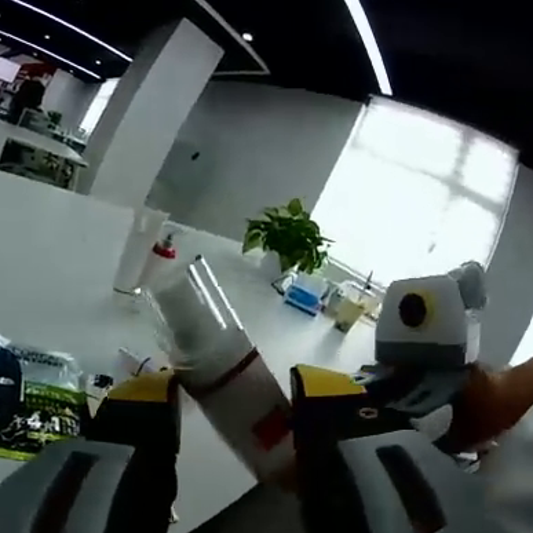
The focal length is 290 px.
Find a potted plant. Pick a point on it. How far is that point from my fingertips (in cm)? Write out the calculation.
Where the fingertips would meet: pixel (225, 350), depth ≈ 12.4 cm
Potted plant: pixel (292, 241), depth ≈ 124.1 cm
Ahead = object depth - fingertip depth = 124.1 - 12.4 = 111.7 cm
Right of the fingertips ≈ 26.8 cm
Down from the fingertips ≈ -3.6 cm
Straight-line distance = sqrt(ahead^2 + right^2 + down^2) = sqrt(111.7^2 + 26.8^2 + (-3.6)^2) = 114.9 cm
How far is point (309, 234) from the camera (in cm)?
125.9
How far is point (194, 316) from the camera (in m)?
0.09
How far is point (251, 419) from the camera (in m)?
0.09
